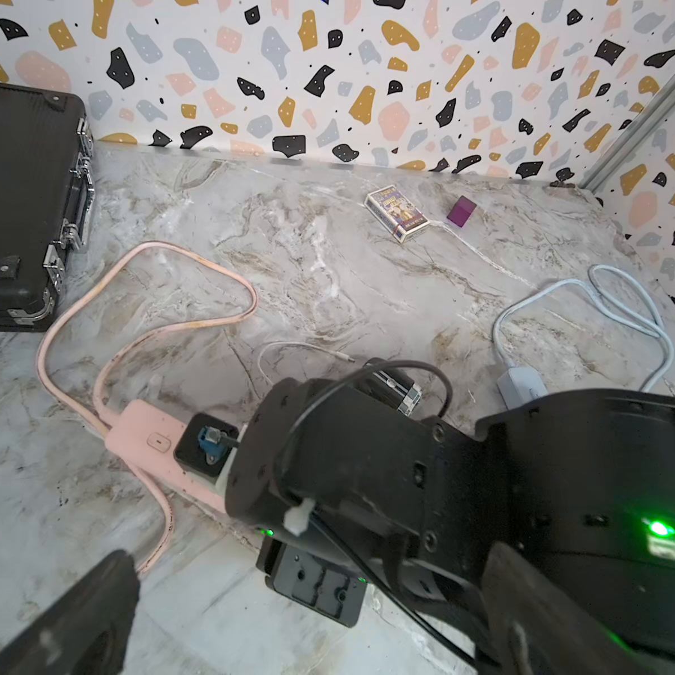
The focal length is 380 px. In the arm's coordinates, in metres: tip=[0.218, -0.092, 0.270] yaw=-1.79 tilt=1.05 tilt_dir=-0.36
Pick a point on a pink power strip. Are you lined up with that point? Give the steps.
Pink power strip: pixel (145, 434)
Going straight down, the gripper lands at: (233, 593)
Gap right in the image ≈ -0.070 m
Gap up in the image ≈ 0.076 m
Image right, in the arm's axes = (cos(yaw), sin(yaw)) = (cos(-1.79), sin(-1.79)) = (-0.217, -0.976)
Image up, in the arm's axes = (-sin(yaw), cos(yaw)) = (0.976, -0.217)
Move = gap right · image right + gap up · image up = -0.070 · (-0.217, -0.976) + 0.076 · (0.976, -0.217) = (0.089, 0.052) m
New position = tip + move = (0.218, -0.092) + (0.089, 0.052) = (0.307, -0.040) m
Length of the move = √(0.089² + 0.052²) = 0.103 m
Lined up (within 0.02 m)? 0.103 ≥ 0.02, so no
